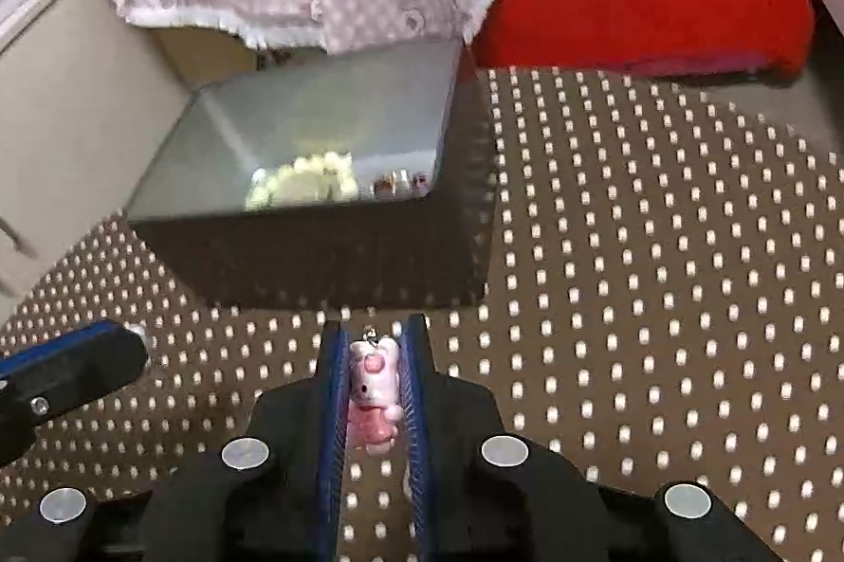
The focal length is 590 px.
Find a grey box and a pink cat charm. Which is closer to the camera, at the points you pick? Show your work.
Grey box: pixel (409, 107), depth ≈ 28.0 cm
Pink cat charm: pixel (372, 359), depth ≈ 13.1 cm
Depths: 13.1 < 28.0
Closer: pink cat charm
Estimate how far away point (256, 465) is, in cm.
7.7
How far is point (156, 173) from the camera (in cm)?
26.3
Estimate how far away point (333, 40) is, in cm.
74.9
